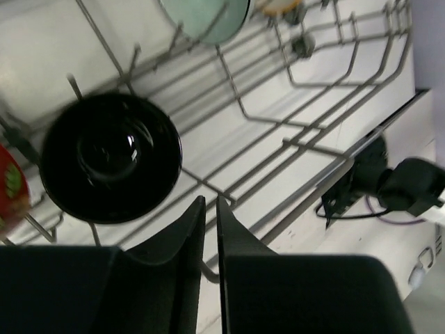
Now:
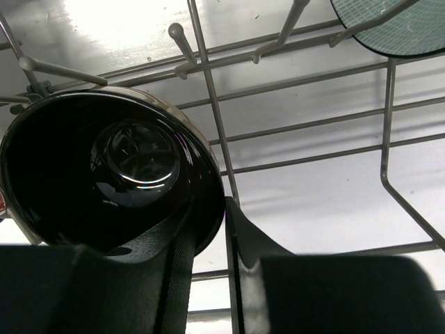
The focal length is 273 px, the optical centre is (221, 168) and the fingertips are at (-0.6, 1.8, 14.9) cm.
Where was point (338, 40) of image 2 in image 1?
[191, 49]
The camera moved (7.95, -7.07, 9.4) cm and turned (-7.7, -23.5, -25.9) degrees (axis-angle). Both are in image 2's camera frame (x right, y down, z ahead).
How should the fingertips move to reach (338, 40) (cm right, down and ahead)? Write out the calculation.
In image 1: (191, 49)
Lens distortion: small
With the camera's turn undone = (191, 49) rotated by (7.7, 23.5, 25.9) degrees = (379, 16)
Parallax in x = 379 - 338 = 41 px
Pixels from centre = 379 - 221 = 158 px
Depth = (focal length × move right - pixels from centre × move ahead) / parallax = (273 × 7.95 - 158 × 9.4) / 41 = (2170.35 - 1485.2) / 41 = 685.15 / 41 = 16.7 cm
Right of the camera = (x - centre x) × depth / focal length = (338 - 221) × 16.7 / 273 = 7.2 cm
Down from the camera = (y - centre y) × depth / focal length = (40 - 168) × 16.7 / 273 = -7.8 cm
Offset = (right, down, depth) - fingertips = (7.2, -7.8, 16.7) - (-0.6, 1.8, 14.9) = (7.8, -9.6, 1.8) cm
Between the fingers? no
